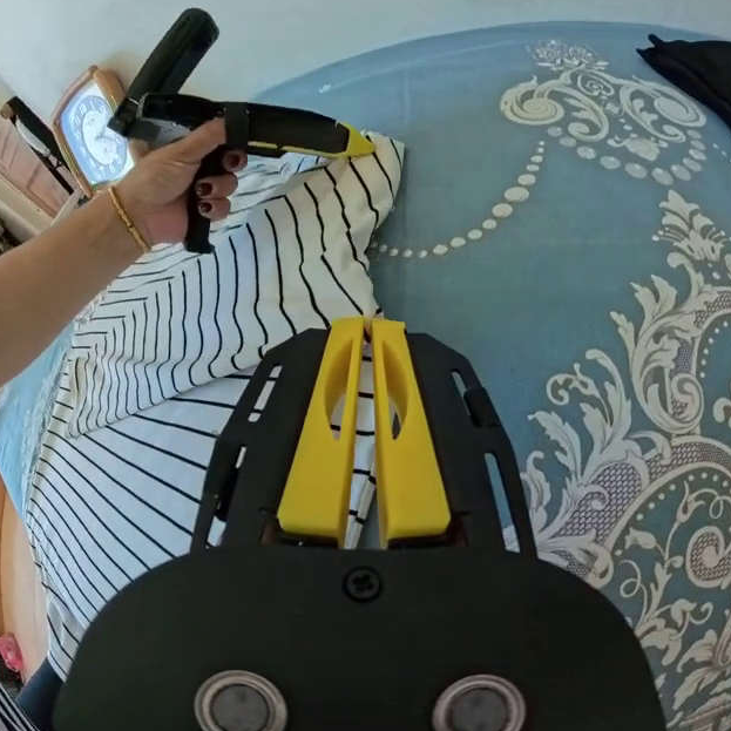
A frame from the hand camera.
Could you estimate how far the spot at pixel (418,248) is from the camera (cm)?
26.6
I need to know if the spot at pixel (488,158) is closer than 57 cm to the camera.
Yep
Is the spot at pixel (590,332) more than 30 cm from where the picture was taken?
Nope
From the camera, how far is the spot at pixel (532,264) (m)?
0.219
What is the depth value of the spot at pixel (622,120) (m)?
0.227
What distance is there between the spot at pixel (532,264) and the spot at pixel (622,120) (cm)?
24.7
